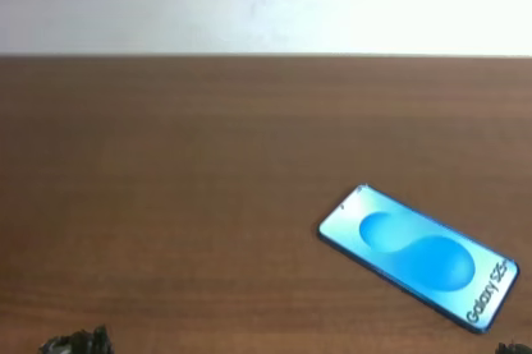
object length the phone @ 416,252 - 16 cm
